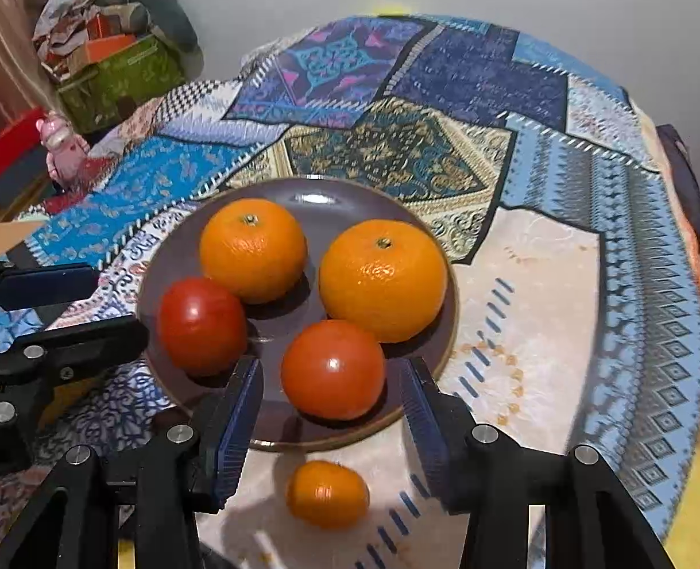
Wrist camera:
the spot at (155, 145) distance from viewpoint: 42 centimetres.
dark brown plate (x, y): (178, 256)
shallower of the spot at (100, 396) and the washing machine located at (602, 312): No washing machine in this image.
